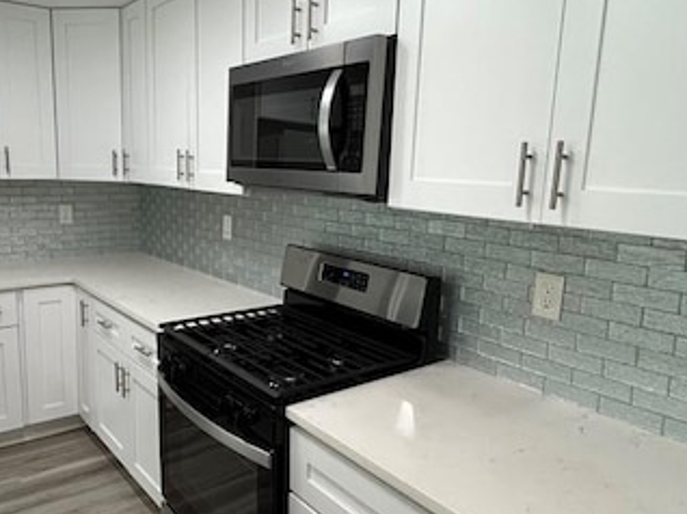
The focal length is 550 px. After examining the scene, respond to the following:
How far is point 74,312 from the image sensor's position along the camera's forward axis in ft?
9.47

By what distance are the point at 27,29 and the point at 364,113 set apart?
2304 mm

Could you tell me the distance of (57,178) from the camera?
297cm

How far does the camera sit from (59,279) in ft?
9.19

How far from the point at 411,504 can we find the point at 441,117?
2.93 feet

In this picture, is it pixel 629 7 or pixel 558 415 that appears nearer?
pixel 629 7

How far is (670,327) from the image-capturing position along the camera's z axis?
1357 mm

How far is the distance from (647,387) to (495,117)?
0.74 metres

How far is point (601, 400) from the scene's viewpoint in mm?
1480

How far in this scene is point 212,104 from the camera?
2194mm

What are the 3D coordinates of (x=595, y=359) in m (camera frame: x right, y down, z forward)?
(0.63, 0.26, 1.49)

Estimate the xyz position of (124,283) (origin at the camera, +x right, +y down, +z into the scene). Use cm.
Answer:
(-114, 14, 274)

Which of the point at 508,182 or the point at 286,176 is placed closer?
the point at 508,182

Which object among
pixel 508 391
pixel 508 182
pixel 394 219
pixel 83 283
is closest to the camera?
pixel 508 182

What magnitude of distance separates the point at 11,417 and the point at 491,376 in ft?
8.14

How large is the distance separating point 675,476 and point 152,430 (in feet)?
5.96

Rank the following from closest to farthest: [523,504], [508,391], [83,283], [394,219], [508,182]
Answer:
[523,504]
[508,182]
[508,391]
[394,219]
[83,283]

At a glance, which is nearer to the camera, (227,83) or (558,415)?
(558,415)

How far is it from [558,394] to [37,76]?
9.59ft

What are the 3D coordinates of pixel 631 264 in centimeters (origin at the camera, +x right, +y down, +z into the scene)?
(68, 2, 141)

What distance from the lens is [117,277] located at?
2.89 meters

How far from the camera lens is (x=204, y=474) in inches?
68.8

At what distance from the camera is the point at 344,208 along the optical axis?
6.92 feet
